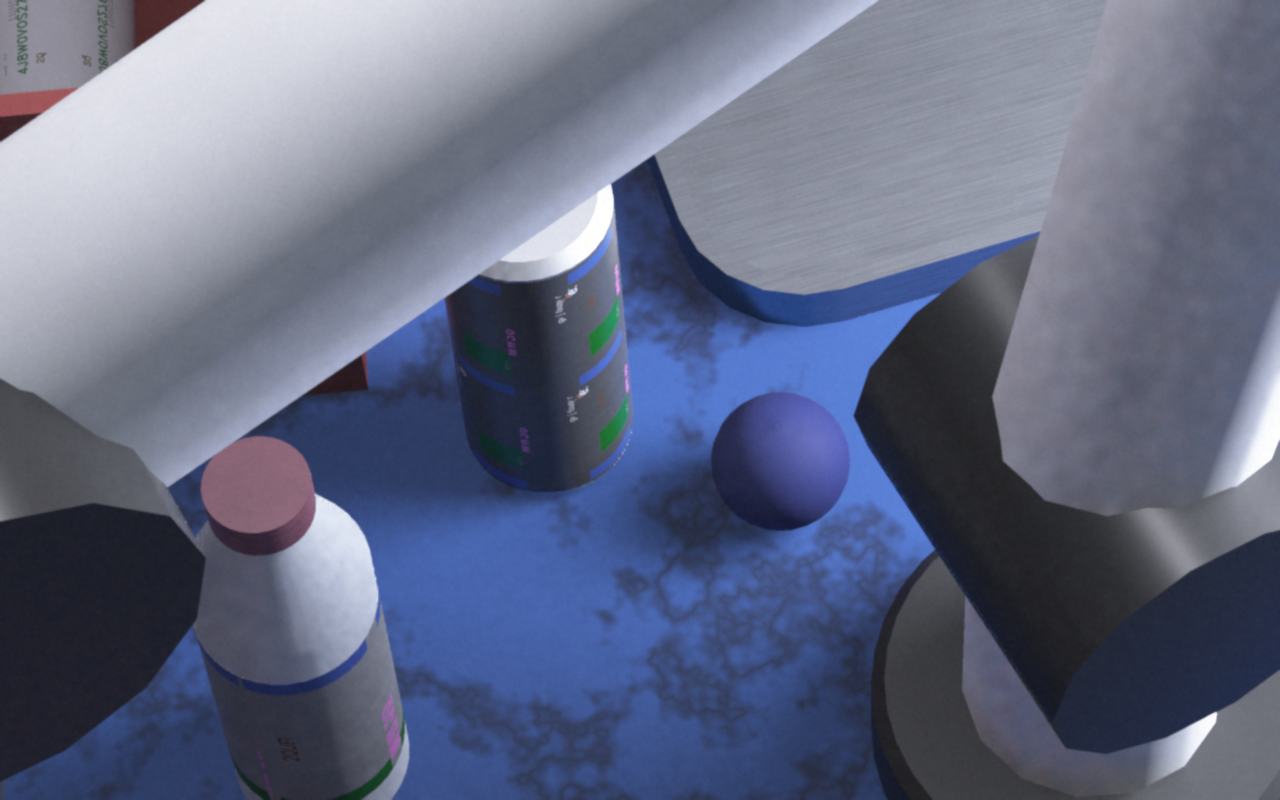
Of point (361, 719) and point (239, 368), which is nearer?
point (239, 368)

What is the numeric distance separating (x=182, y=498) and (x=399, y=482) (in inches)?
2.69

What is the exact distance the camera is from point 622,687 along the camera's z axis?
1369 millimetres

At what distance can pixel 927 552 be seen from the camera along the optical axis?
1.39m

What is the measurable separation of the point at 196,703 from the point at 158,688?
1.3 cm

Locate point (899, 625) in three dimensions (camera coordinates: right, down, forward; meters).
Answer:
(0.077, 0.067, 1.336)

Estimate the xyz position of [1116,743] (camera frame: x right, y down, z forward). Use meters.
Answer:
(0.130, 0.094, 1.222)

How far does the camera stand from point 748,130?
57.69 inches

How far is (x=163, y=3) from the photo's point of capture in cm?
150.2

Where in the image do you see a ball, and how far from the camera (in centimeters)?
(780, 461), 136.0 centimeters

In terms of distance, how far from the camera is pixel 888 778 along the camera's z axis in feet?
4.35

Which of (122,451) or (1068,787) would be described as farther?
(1068,787)

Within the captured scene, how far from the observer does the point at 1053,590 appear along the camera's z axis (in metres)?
1.17

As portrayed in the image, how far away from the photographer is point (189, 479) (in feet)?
4.63

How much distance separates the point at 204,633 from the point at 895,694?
21.0 cm

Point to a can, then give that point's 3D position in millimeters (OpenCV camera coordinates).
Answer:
(547, 356), at (-27, -13, 1328)

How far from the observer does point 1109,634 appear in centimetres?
116.1

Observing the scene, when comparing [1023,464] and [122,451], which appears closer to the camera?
[122,451]

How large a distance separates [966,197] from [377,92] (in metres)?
0.60
